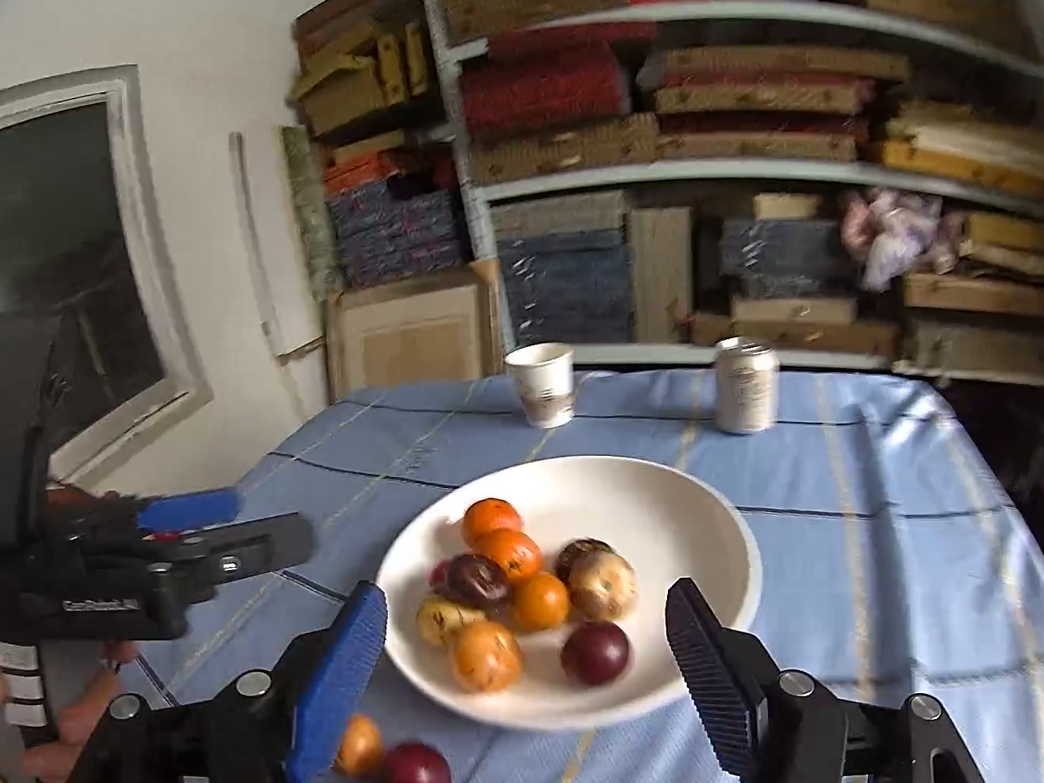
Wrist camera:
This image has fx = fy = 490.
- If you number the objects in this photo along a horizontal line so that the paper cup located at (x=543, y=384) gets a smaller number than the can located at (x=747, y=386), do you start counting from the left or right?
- left
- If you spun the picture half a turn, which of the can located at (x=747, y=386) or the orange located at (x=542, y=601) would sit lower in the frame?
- the can
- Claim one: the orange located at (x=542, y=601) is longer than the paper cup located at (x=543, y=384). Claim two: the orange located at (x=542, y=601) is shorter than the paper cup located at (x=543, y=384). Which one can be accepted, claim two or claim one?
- claim two
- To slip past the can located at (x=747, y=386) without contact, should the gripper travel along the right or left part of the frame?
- left
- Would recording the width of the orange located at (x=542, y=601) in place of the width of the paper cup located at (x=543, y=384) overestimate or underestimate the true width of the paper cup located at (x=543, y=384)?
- underestimate
